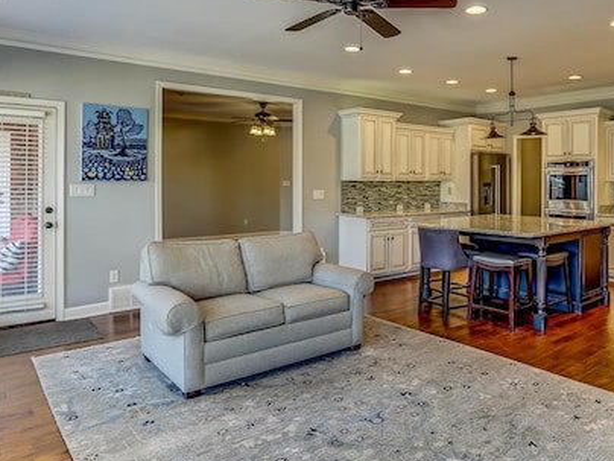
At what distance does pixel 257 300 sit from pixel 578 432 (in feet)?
7.07

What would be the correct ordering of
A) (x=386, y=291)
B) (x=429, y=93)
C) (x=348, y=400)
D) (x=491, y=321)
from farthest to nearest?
(x=429, y=93)
(x=386, y=291)
(x=491, y=321)
(x=348, y=400)

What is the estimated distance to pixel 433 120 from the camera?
7.72 m

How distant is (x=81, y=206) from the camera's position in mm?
5138

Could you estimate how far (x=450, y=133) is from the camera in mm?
7463

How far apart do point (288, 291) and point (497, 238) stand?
212 centimetres

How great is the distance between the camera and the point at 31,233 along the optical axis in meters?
4.96

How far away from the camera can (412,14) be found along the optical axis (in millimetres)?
3725

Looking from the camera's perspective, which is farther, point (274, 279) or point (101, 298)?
point (101, 298)

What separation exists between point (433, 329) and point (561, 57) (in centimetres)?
310

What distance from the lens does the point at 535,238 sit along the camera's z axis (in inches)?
164

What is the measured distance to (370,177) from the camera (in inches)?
259

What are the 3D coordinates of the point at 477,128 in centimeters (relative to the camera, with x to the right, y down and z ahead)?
(268, -159, 745)

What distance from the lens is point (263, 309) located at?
3469 mm

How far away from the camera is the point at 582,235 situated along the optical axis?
4658mm

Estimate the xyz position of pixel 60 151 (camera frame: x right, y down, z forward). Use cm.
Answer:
(-227, -75, 499)

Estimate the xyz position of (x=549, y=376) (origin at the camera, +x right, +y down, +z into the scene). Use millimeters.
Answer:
(1635, 985, 3246)

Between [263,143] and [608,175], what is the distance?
22.9ft

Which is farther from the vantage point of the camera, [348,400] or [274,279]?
[274,279]

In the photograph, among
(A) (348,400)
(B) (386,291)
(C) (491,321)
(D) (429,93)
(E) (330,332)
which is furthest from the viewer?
(D) (429,93)

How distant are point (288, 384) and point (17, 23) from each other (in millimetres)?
3715

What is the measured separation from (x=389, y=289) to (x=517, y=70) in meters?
3.04
